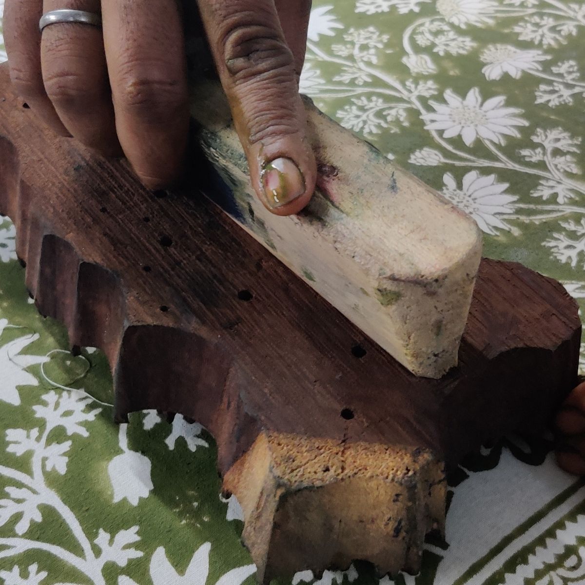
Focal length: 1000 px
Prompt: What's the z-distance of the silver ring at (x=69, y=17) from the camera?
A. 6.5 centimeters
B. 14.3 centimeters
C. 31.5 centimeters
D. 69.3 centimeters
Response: C

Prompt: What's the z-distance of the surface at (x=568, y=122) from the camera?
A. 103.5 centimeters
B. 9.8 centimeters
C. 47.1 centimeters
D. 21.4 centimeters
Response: C

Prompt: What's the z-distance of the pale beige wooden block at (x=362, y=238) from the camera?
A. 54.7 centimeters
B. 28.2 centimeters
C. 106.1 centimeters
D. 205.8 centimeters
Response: B

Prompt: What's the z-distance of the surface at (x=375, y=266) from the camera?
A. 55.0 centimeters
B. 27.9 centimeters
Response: B

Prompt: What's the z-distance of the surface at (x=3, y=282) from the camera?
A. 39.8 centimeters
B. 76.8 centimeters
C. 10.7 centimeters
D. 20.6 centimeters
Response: A

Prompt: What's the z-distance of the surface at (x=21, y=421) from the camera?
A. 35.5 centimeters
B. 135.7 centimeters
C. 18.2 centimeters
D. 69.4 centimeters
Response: A

